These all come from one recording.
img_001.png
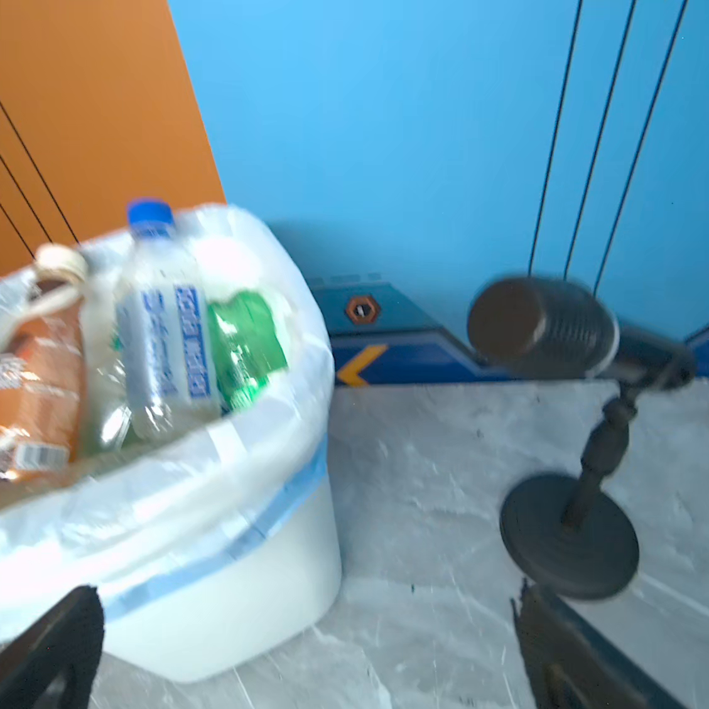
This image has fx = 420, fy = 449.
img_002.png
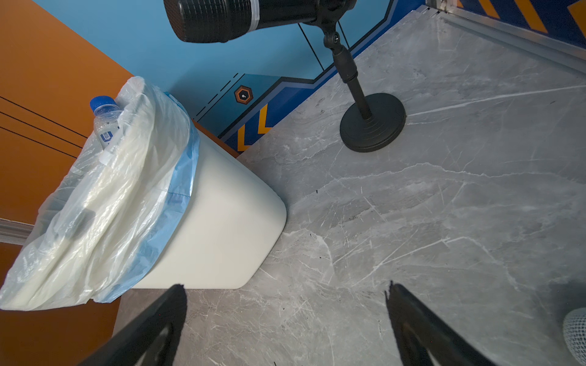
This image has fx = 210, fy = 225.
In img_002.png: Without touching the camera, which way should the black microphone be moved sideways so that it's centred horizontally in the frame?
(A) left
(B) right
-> B
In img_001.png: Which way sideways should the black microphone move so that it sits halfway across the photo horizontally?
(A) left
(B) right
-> A
